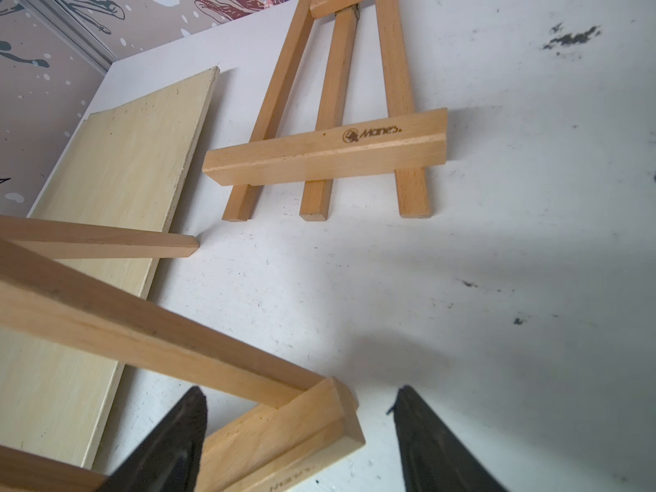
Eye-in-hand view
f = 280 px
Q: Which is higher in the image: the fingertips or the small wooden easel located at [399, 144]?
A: The small wooden easel located at [399, 144]
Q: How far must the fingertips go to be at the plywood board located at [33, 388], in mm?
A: Approximately 374 mm
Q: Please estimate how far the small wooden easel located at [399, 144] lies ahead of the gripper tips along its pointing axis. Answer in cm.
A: Approximately 11.1 cm
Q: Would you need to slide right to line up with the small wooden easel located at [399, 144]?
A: Yep
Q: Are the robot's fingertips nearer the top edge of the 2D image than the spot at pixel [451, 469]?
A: Yep
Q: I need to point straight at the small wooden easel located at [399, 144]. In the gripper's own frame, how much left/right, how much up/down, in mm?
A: Right 58 mm and up 63 mm
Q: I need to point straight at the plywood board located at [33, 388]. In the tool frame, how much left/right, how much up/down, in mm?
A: Left 296 mm and down 181 mm
